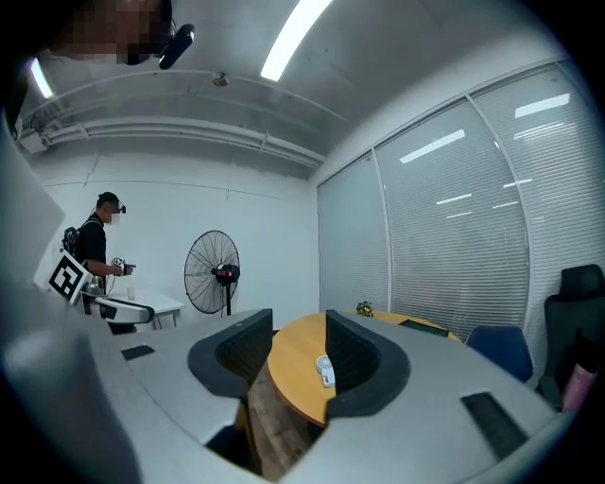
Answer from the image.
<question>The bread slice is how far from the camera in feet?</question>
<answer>There isn't a bread slice in this view.</answer>
<question>distance the small fan at (325,370) and the spot at (337,182)
In feet, please.</question>
<answer>Around 7.1 ft</answer>
<question>what depth is the spot at (327,230) at
In feet, please.</question>
<answer>Around 7.2 ft</answer>
